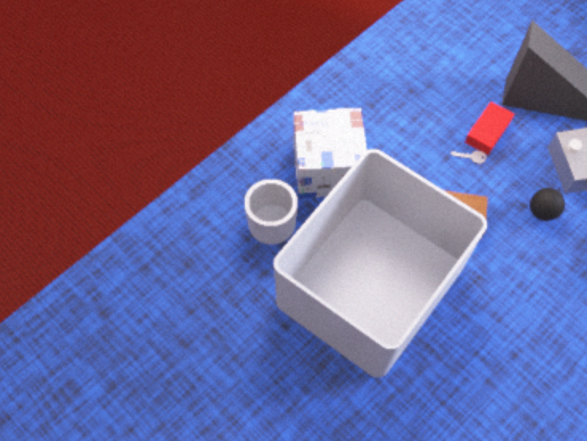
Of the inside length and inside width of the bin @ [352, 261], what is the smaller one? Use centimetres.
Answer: 16 centimetres
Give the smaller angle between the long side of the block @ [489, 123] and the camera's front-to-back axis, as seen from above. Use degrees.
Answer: 34°
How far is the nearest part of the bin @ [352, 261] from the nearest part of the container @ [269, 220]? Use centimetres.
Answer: 4 centimetres
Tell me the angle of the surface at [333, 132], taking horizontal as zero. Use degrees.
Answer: 0°
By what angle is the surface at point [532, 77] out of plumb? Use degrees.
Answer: 0°
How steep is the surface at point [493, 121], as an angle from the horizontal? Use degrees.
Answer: 1°
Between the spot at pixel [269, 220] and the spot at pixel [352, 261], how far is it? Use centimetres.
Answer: 12 centimetres
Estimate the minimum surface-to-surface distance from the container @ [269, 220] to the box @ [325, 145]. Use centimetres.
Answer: 2 centimetres
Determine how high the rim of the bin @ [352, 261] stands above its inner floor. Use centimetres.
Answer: 11 centimetres
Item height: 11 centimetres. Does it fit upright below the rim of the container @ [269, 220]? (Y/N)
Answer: N
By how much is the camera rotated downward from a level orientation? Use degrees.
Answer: 63°
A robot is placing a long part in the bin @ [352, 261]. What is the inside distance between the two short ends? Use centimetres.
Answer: 19 centimetres
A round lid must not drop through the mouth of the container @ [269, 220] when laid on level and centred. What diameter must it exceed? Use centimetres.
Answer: 5 centimetres
